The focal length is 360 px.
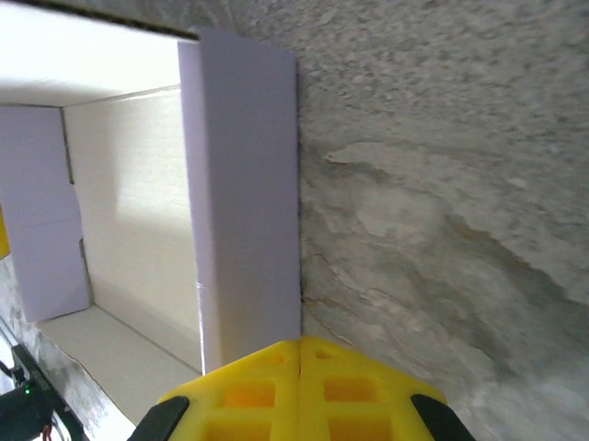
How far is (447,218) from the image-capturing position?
9.1 centimetres

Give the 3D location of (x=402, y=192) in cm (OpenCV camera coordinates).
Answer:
(2.9, -0.8, 9.7)

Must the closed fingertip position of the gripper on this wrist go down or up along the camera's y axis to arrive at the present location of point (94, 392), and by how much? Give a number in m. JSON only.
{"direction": "down", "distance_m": 0.114}

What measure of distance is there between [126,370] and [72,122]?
0.150 meters

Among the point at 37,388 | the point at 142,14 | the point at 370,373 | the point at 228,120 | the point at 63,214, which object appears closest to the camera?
the point at 370,373

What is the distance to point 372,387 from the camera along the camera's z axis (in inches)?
2.76

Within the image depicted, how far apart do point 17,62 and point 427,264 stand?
13.3 cm

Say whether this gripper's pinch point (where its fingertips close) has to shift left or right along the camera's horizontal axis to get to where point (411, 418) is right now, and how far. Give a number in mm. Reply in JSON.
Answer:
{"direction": "right", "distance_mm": 17}

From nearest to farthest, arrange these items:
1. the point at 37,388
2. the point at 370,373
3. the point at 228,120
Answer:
the point at 370,373
the point at 228,120
the point at 37,388

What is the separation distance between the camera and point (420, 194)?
9.4 centimetres

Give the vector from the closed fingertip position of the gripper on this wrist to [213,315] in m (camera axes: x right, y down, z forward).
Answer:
(-0.024, -0.009, 0.005)

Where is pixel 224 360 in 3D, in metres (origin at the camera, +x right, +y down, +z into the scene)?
(-0.020, 0.040, 0.102)

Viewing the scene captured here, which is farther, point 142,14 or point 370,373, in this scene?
point 142,14

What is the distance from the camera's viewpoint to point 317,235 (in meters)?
0.119

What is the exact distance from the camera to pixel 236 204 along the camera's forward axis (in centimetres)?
9.9

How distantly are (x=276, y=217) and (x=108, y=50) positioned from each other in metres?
0.063

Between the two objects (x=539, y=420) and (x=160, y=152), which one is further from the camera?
(x=160, y=152)

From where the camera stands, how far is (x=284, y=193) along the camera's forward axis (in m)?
0.112

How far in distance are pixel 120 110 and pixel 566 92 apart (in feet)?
0.597

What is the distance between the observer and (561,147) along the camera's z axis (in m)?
0.073

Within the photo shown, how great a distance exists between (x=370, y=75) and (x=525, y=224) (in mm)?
54

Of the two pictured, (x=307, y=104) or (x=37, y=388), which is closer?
(x=307, y=104)

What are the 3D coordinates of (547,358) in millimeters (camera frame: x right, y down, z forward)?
(58, 32, 82)

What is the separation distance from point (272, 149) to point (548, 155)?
2.67 inches

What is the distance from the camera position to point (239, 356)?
0.351 feet

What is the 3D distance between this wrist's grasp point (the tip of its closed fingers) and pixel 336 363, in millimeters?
19

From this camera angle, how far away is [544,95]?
7.3 centimetres
